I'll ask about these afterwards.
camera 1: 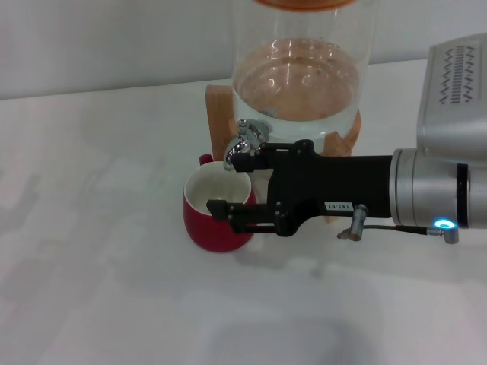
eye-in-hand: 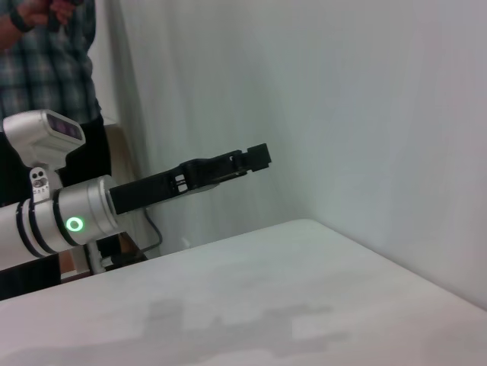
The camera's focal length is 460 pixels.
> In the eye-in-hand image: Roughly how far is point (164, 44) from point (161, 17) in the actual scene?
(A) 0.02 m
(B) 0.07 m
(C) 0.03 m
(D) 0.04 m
(B) 0.07 m
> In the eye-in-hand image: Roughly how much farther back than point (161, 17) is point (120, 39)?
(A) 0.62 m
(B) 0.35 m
(B) 0.35 m
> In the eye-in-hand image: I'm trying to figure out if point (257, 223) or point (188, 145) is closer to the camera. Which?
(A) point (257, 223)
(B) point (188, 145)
(A) point (257, 223)
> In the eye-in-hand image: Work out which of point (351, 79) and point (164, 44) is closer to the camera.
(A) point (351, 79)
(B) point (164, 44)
(A) point (351, 79)
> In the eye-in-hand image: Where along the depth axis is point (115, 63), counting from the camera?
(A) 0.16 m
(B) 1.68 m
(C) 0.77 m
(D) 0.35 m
(B) 1.68 m
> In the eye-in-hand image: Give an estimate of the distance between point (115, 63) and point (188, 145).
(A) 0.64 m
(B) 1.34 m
(A) 0.64 m
